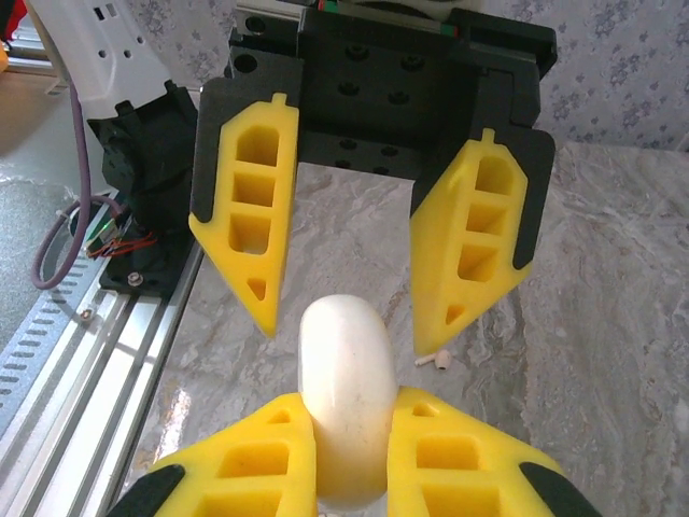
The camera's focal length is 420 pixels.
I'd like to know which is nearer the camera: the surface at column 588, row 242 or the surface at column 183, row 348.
The surface at column 183, row 348.
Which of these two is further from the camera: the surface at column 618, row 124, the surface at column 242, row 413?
The surface at column 618, row 124 is deeper.
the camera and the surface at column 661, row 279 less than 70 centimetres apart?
yes
